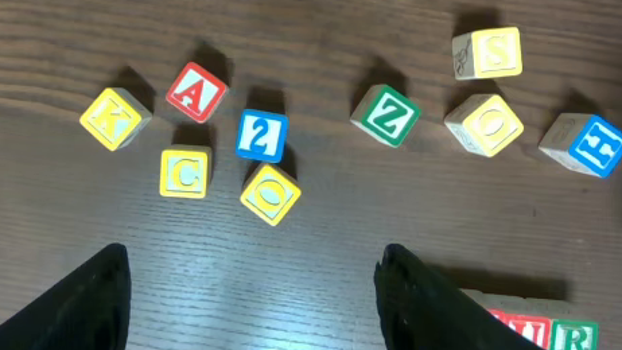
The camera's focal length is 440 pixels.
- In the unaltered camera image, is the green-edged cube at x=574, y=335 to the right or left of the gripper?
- Right.
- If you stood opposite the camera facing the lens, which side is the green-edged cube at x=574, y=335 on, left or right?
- Left.
